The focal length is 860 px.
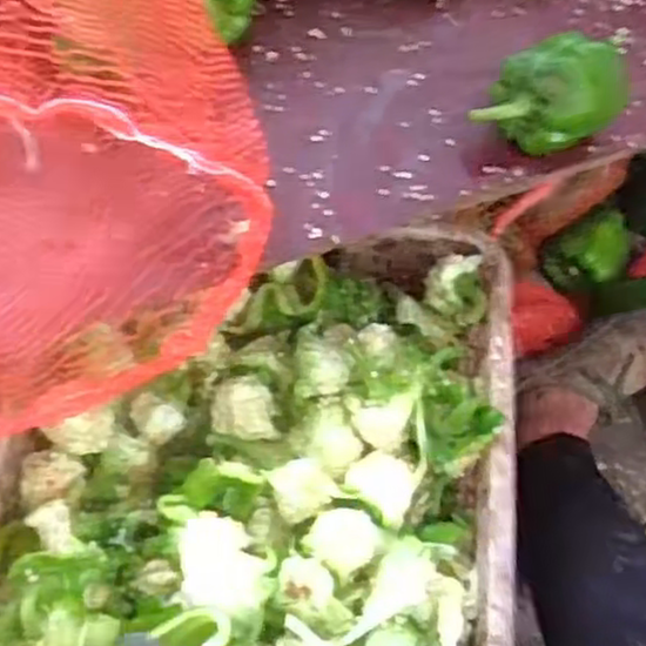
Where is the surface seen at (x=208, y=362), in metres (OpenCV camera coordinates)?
(-0.085, 0.029, 0.639)

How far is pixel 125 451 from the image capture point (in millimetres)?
635

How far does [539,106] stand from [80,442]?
1.327ft

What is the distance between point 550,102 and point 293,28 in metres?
0.23

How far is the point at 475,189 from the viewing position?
0.64 metres

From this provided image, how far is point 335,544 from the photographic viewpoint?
55.1 centimetres

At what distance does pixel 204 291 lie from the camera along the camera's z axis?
22.34 inches

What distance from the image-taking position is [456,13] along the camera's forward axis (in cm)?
73.8

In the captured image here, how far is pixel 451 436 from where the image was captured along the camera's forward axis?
0.62 m

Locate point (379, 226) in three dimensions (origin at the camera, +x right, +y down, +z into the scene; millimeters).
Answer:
(41, -70, 618)

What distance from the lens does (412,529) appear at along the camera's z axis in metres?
0.59

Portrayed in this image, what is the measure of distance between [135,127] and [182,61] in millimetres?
87

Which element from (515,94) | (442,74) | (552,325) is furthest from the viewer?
(552,325)

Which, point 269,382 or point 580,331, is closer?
point 269,382

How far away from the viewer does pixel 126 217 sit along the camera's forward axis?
1.942 ft

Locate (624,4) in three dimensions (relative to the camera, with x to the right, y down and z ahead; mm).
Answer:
(273, -289, 774)

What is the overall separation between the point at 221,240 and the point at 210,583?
8.89 inches

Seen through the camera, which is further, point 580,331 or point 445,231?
point 580,331

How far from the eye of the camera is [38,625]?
1.686ft

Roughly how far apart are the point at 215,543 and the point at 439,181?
0.985ft

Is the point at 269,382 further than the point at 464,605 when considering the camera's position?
Yes

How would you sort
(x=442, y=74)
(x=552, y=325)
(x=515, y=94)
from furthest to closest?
1. (x=552, y=325)
2. (x=442, y=74)
3. (x=515, y=94)

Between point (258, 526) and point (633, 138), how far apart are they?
418 millimetres
